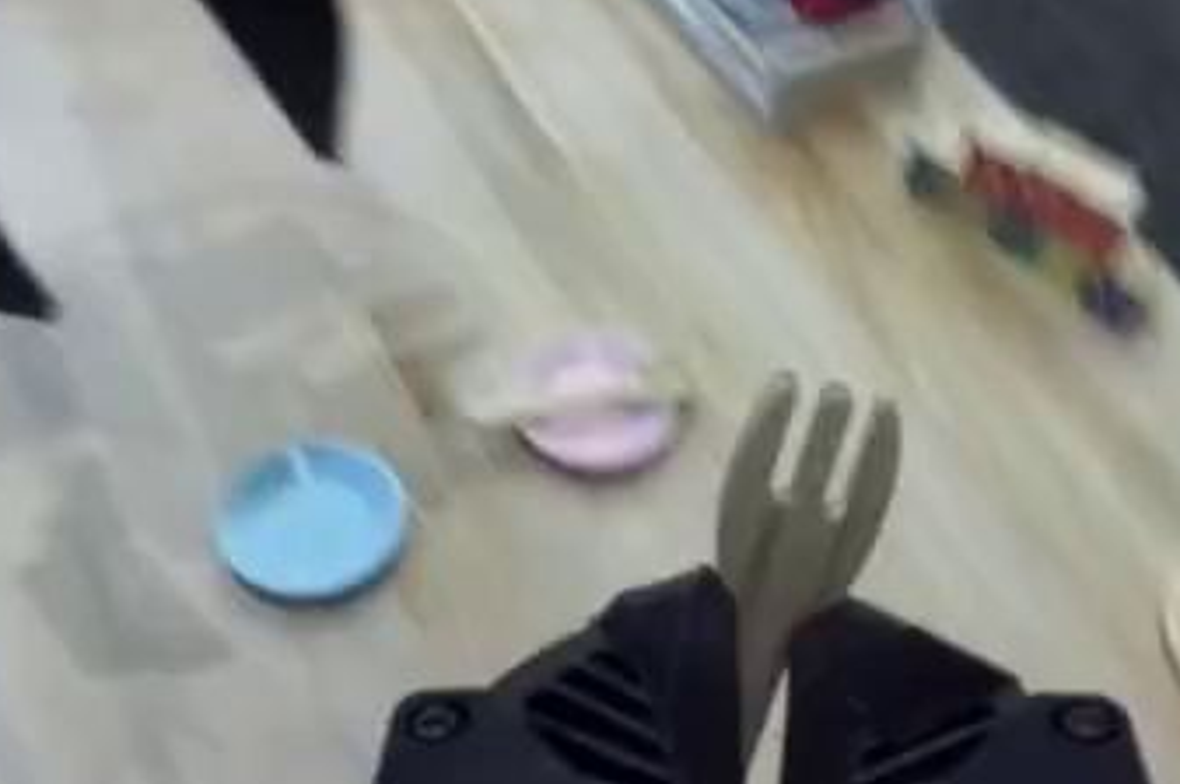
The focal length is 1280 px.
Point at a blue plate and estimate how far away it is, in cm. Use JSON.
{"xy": [309, 519], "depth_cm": 55.2}
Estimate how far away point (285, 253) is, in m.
0.641
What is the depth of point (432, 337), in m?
0.623
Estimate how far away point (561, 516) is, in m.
0.575
